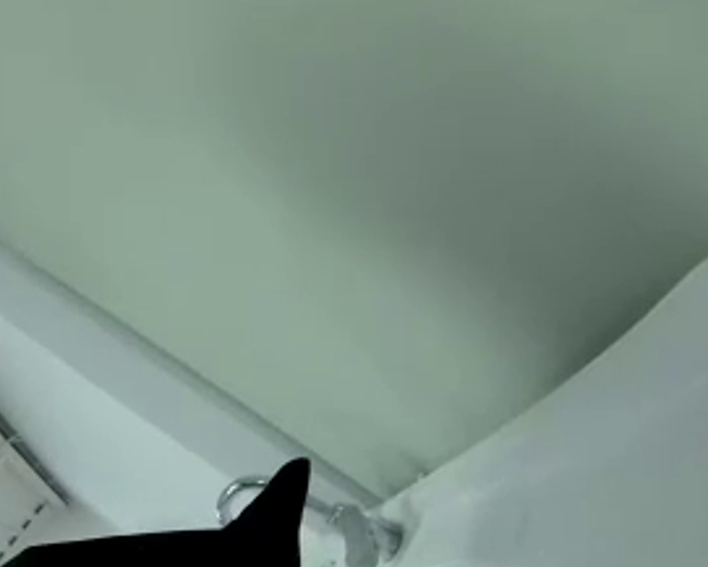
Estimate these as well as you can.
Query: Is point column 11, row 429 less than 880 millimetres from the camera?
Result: no
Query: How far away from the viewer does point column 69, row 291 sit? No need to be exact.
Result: about 821 millimetres
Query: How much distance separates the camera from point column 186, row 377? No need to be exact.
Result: about 793 millimetres
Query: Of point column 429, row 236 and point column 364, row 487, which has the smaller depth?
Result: point column 429, row 236
